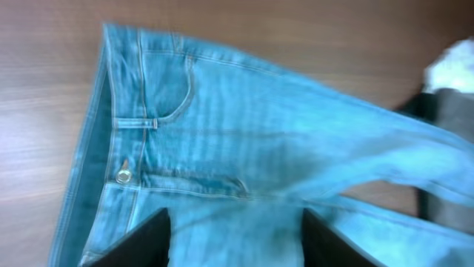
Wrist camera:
am i left of the jeans @ (223, 140)
(A) No
(B) Yes
A
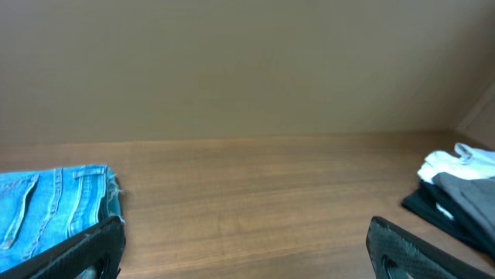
am i left of the jeans @ (57, 200)
(A) Yes
(B) No
B
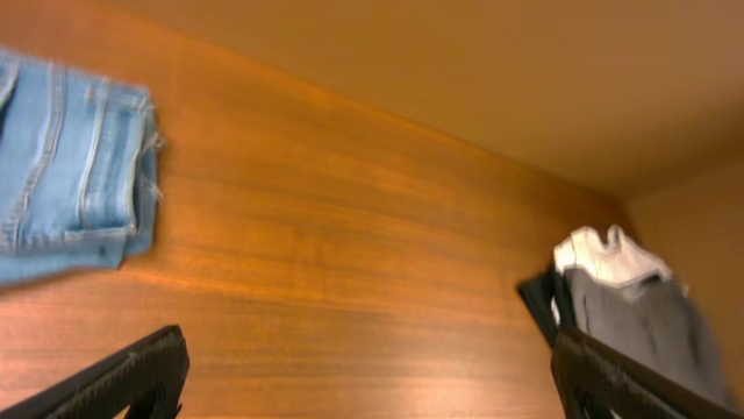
am i left of the jeans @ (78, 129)
(A) Yes
(B) No
B
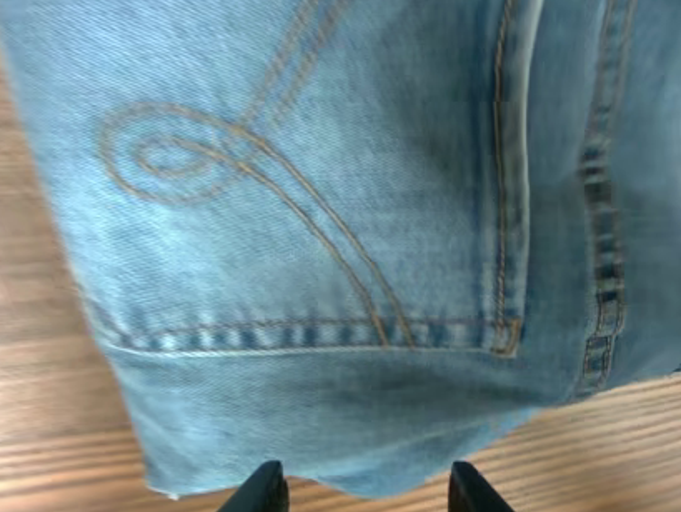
am i left of the jeans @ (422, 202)
(A) No
(B) Yes
B
